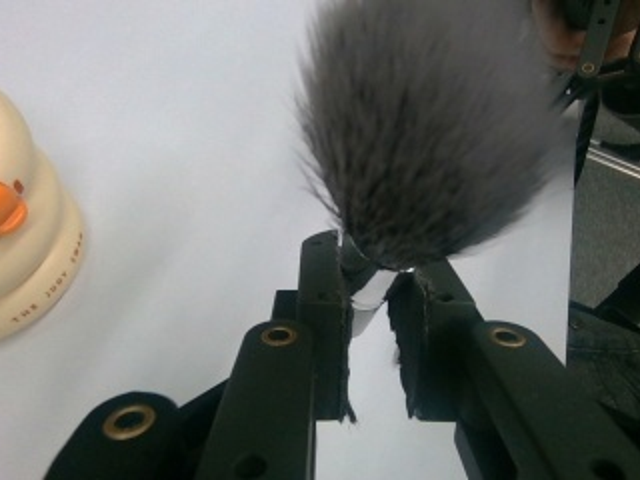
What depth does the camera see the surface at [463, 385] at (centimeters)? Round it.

About 8 cm.

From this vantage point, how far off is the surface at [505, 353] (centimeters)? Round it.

About 7 cm.

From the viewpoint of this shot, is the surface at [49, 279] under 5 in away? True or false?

False.

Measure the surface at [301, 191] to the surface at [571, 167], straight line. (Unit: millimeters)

About 220 mm.

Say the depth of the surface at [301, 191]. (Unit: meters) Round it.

About 0.29 m.

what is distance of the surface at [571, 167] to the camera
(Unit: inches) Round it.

About 13 in.

